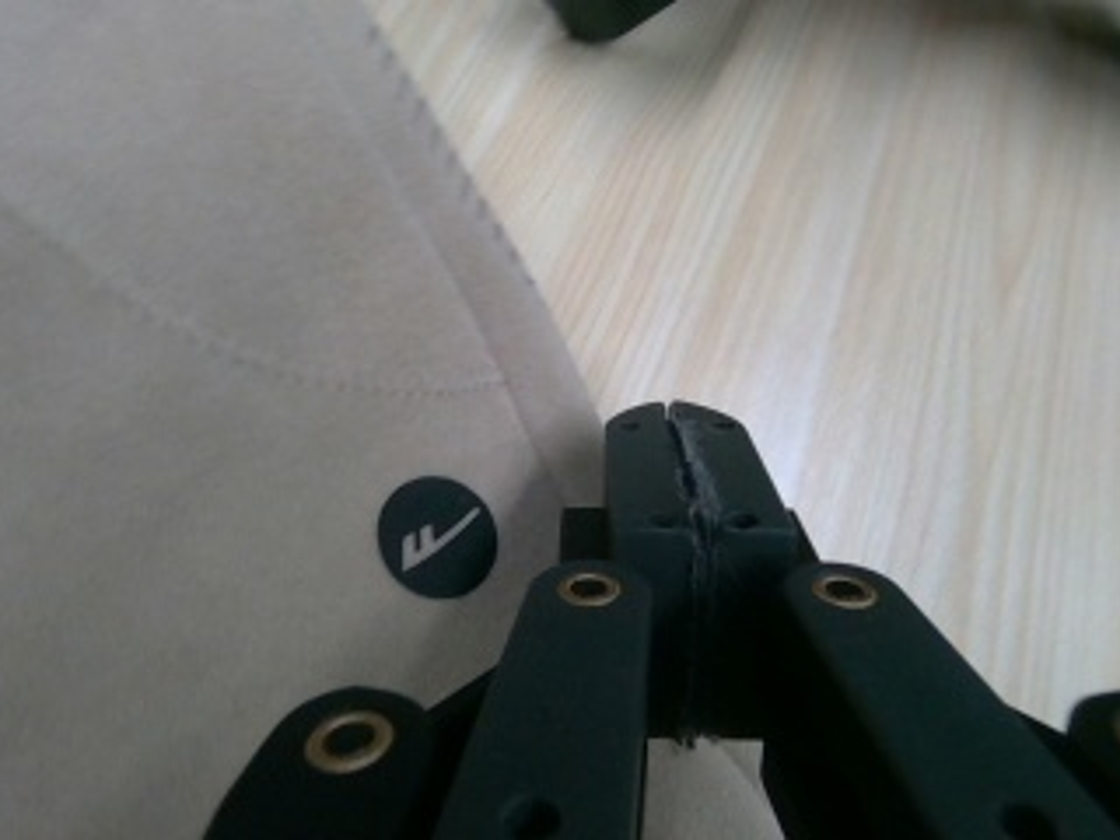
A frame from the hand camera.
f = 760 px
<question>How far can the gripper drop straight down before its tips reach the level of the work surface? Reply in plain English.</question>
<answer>The tips are 0.020 metres up.</answer>
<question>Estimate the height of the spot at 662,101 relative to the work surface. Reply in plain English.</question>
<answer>Its height is 0.000 metres.</answer>
